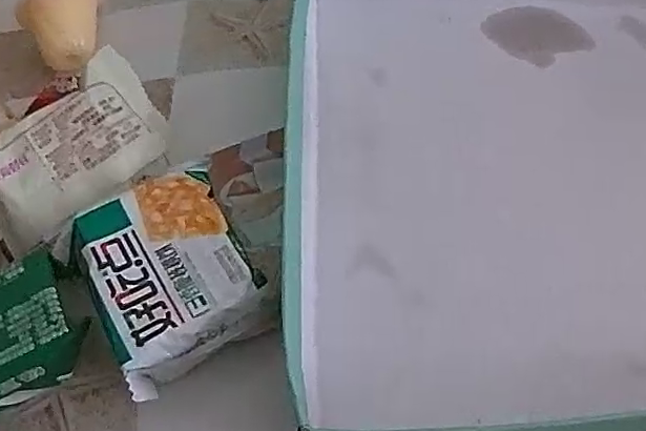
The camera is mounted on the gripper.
**Question:** If a crop mistakenly cut the green-and-white pack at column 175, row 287 out of the photo, which half was removed, left or right?
**Answer:** left

**Question:** To drop the green-and-white pack out of the shot soonest, which way should the camera pan, right or left?
**Answer:** right

